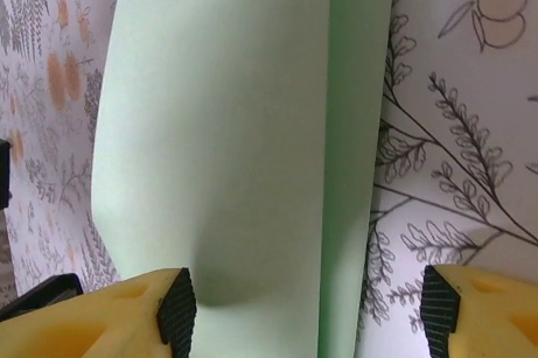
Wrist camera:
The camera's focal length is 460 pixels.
wrist view, how much up or down to line the jaws with the paper plane at (x=231, y=68) in mm? -> up by 45 mm
So is the paper plane at (x=231, y=68) left of the fingers, or right of them? -> left
How far is the paper plane at (x=231, y=68) from me, looking through this camera in mm? -> 81 mm
